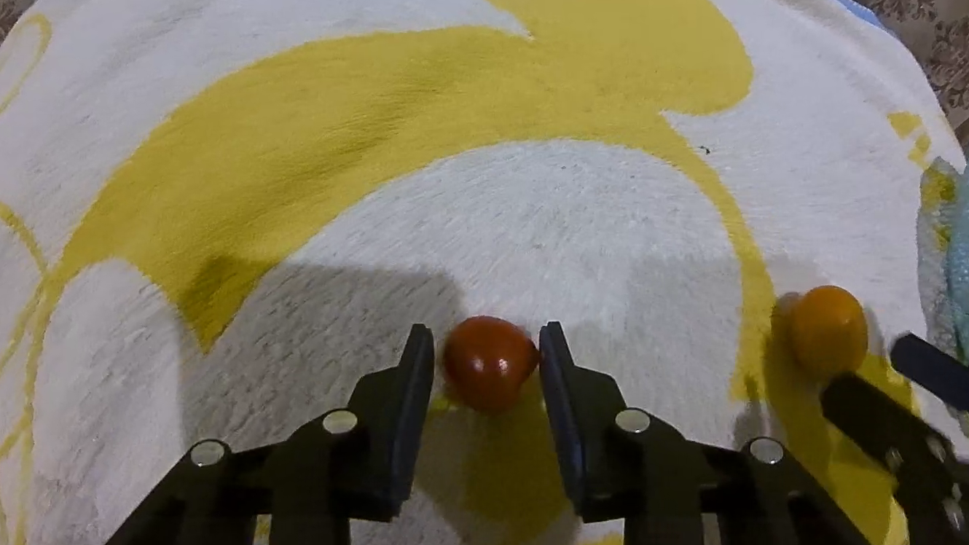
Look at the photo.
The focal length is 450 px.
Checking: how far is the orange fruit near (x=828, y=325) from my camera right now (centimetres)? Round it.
Around 13 centimetres

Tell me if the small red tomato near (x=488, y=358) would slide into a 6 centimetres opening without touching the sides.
Yes

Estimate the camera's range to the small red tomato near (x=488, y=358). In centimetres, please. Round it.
Around 12 centimetres

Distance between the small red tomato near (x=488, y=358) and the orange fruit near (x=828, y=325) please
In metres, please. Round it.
Around 0.13 metres

